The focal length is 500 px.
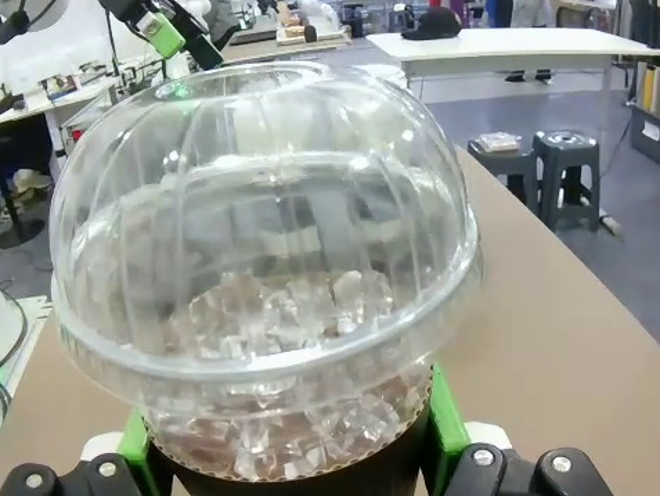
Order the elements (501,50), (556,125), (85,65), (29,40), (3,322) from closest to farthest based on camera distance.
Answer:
(3,322)
(501,50)
(29,40)
(85,65)
(556,125)

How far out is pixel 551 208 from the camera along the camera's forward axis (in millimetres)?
2082

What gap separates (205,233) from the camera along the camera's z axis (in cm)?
8.6

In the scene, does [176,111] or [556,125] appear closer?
[176,111]

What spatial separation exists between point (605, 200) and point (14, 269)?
3.17m

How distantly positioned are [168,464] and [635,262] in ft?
7.13

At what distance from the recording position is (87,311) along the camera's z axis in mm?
88

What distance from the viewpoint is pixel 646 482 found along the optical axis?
0.872ft

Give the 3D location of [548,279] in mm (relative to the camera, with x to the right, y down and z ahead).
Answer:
(221, 33, 475)

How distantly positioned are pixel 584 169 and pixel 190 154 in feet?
8.09

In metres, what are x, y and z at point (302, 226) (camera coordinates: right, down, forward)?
(-0.005, -0.004, 0.087)

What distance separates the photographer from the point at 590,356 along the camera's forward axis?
0.38m

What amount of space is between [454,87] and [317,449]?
465.2 centimetres

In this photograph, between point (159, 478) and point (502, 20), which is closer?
point (159, 478)

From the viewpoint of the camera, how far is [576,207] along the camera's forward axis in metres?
2.16

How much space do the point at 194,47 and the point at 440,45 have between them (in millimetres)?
1492

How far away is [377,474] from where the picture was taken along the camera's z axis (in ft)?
0.34

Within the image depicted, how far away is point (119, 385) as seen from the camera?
84 millimetres

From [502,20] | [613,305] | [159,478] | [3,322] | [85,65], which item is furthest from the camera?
[502,20]

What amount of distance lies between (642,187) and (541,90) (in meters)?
2.10

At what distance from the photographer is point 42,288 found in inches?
85.77

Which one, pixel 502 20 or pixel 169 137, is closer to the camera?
pixel 169 137

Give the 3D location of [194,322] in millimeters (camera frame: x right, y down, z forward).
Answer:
(-24, 13, 86)
